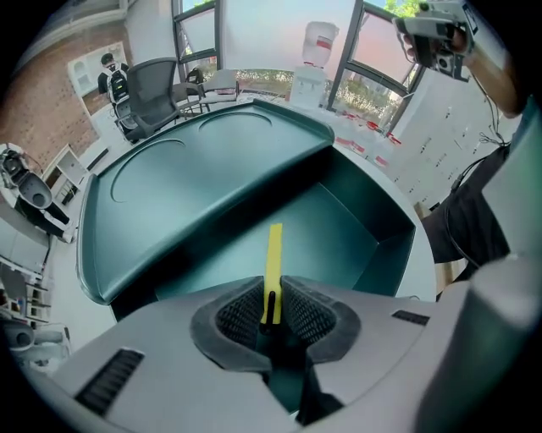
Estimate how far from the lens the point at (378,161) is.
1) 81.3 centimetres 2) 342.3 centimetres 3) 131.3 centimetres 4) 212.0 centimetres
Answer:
3) 131.3 centimetres
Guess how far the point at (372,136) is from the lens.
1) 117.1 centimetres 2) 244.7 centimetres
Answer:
1) 117.1 centimetres
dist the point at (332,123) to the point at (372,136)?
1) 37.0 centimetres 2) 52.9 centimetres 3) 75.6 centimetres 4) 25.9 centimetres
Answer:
2) 52.9 centimetres
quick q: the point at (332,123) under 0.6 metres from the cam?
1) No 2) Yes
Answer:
1) No
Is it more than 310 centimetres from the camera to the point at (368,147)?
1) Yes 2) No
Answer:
2) No
